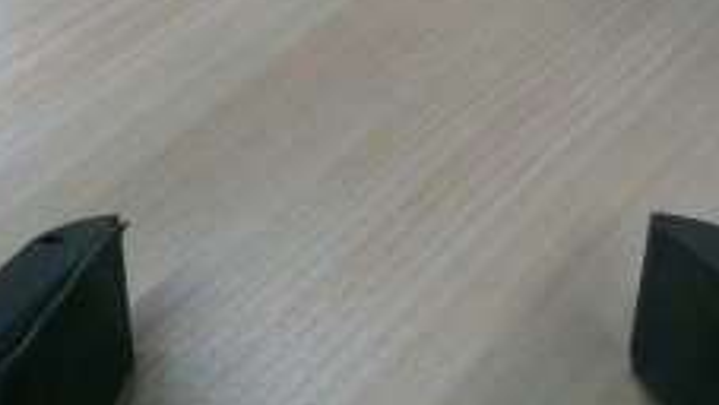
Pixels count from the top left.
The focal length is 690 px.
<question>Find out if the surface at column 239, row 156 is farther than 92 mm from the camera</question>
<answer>Yes.</answer>
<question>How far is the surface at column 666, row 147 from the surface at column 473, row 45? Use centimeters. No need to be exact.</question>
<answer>The distance is about 4 cm.</answer>
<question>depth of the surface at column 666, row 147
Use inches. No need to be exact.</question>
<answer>Close to 5 in.</answer>
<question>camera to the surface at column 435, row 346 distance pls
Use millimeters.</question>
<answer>Depth: 109 mm.</answer>
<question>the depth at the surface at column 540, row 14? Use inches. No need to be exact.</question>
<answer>6 in from the camera.</answer>
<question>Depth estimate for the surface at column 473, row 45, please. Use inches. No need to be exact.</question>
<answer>It's 6 in away.</answer>
